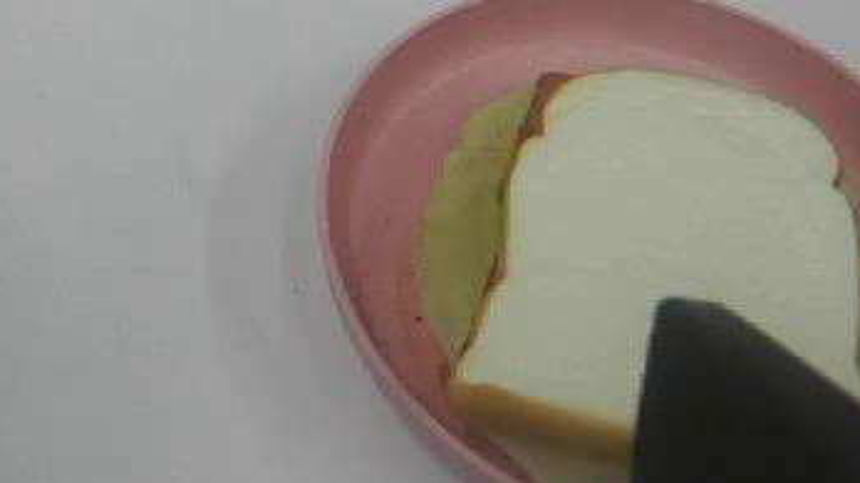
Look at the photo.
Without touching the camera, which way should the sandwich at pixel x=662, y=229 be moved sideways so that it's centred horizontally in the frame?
left
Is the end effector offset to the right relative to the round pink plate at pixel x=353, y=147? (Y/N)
N
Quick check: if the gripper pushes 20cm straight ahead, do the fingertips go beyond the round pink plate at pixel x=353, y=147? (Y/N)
N
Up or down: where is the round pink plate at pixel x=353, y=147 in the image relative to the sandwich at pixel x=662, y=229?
up
